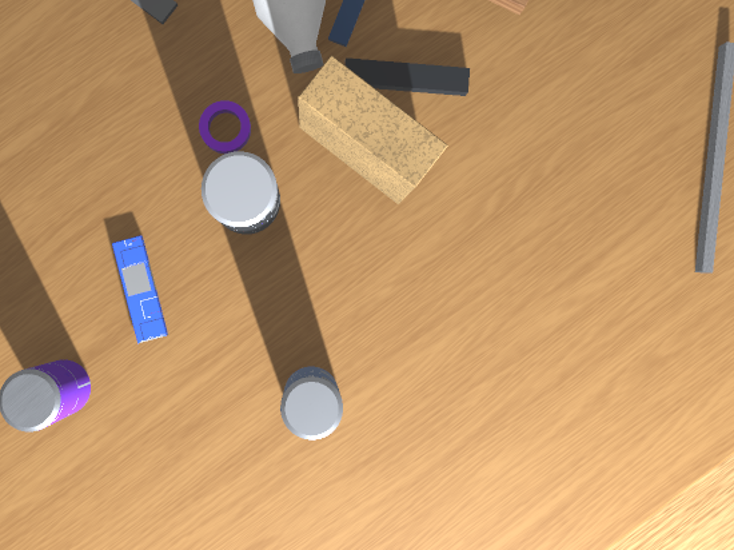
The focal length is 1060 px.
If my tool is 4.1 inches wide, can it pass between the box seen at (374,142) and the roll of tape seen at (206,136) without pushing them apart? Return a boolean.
False
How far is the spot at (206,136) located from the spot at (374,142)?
8.4 inches
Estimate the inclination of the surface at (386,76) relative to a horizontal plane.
0 deg
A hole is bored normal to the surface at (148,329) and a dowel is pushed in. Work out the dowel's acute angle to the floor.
90 deg
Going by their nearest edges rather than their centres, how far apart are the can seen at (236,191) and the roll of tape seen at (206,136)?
0.6 inches
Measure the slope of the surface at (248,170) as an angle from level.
0 deg
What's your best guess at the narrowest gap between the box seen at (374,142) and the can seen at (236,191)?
2.2 inches
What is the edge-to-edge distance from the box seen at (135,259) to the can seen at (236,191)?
2.9 inches
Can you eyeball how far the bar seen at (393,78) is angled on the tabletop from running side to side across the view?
5 deg
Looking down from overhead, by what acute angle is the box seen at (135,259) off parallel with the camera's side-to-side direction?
75 deg
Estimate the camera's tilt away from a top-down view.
3 deg
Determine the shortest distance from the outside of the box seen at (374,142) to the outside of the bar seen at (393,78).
0.6 inches
